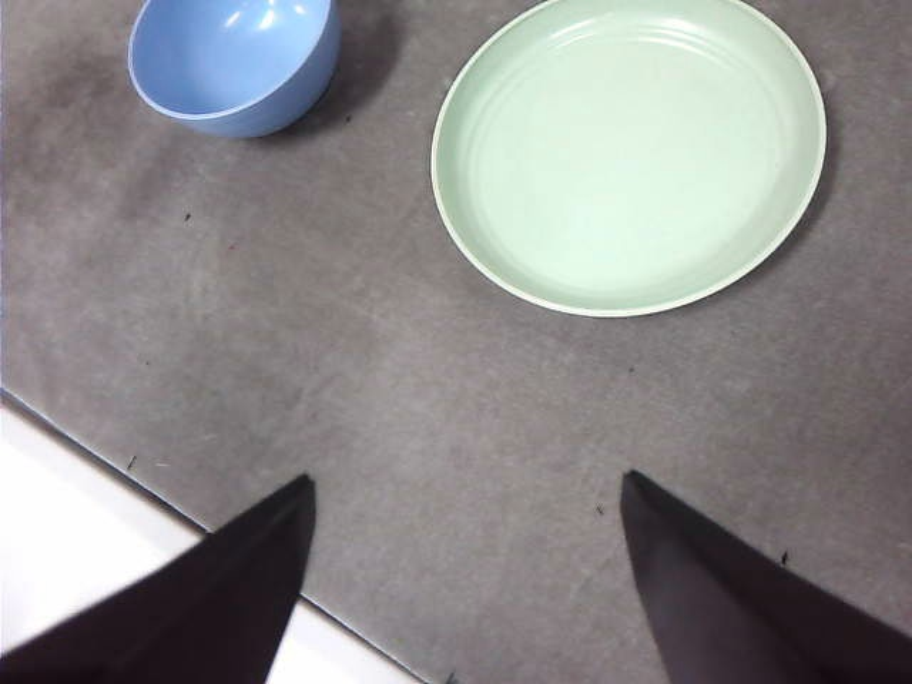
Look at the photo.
- lateral and vertical end effector move to the blue bowl seen at (235, 67): left by 157 millimetres, then up by 86 millimetres
- range to the green plate seen at (629, 153) from gripper tips: 286 millimetres
- fingertips to the blue bowl seen at (235, 67) along approach axis: 370 millimetres
